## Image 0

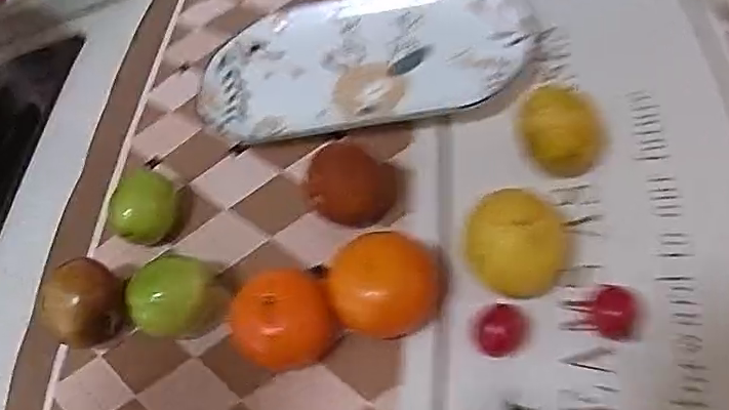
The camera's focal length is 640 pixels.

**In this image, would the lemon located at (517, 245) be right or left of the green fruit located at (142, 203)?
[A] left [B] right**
B

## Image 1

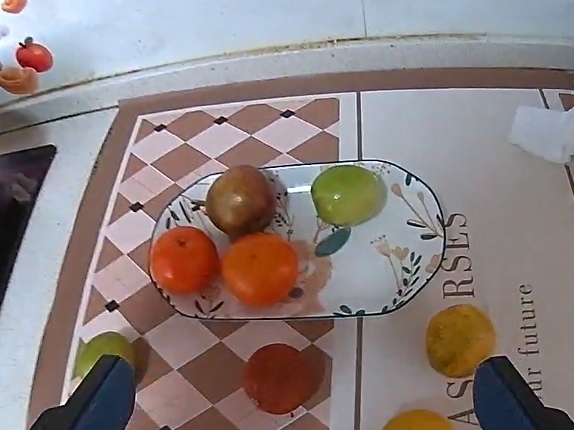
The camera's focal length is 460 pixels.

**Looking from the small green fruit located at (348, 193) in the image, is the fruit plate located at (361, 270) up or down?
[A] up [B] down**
B

